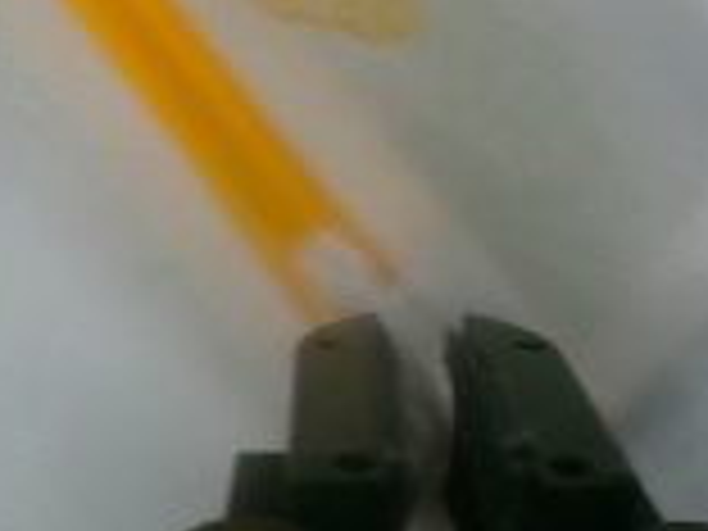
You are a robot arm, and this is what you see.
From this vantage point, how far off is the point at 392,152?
129 mm.
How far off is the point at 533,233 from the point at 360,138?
25 mm.
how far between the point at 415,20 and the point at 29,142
52 mm.
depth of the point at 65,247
122 mm.
